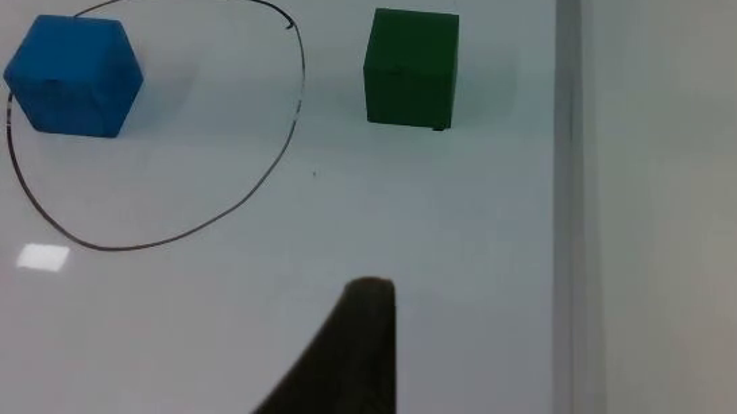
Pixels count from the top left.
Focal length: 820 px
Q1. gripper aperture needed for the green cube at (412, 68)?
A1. 50 millimetres

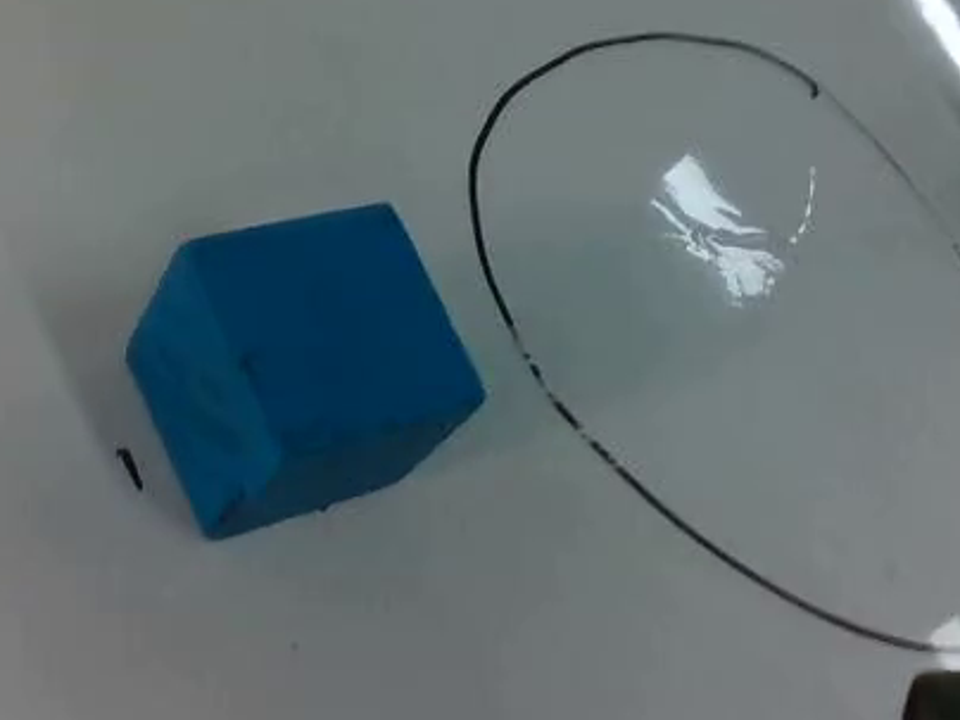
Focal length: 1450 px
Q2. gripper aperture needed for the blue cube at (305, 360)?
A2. 68 millimetres

